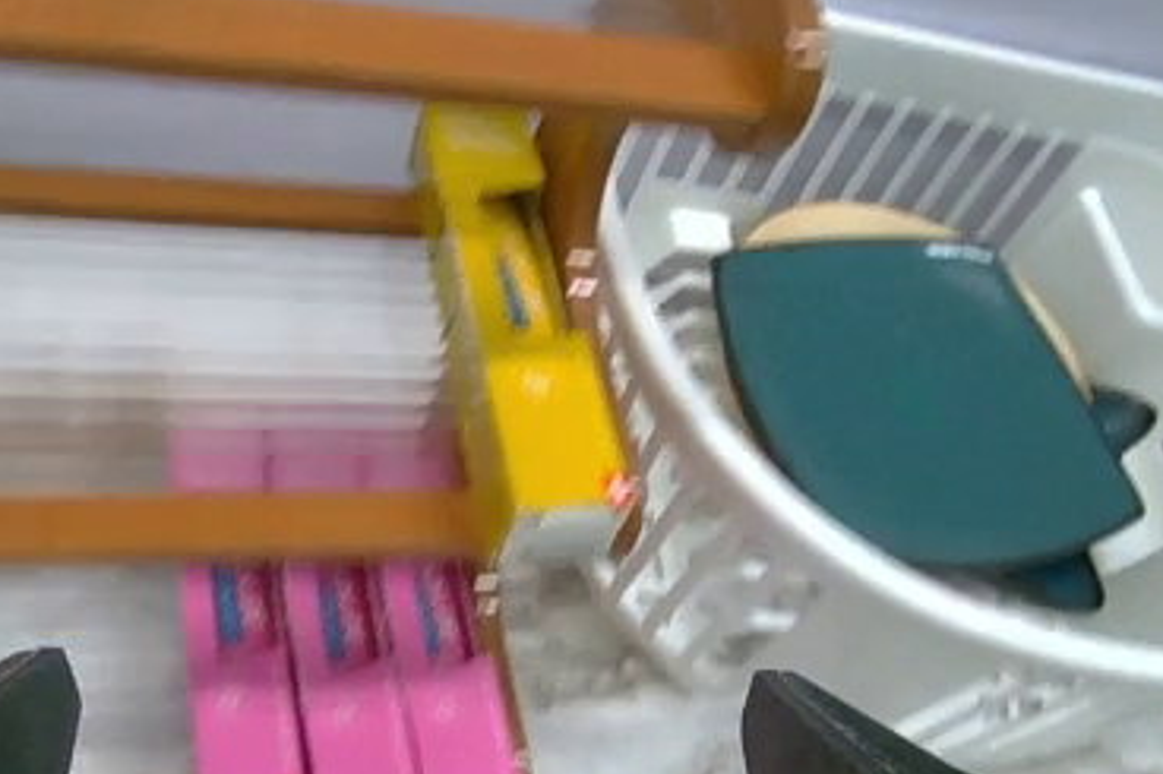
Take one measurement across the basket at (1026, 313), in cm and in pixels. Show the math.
True span ≈ 33.2 cm
Edge pixels: (1016, 760), (1033, 59)
Span in the image = sqrt((1033 - 1016)^2 + (760 - 59)^2) = 701 px
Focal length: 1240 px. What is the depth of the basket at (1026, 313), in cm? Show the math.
Depth = focal length * true span / span in the image = 1240 * 33.2 / 701 = 58.7 cm
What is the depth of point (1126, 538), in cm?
62.8
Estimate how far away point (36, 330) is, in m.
0.55
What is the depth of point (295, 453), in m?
0.50
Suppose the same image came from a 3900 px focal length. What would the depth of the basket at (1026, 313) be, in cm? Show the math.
Depth = focal length * true span / span in the image = 3900 * 33.2 / 701 = 184.7 cm
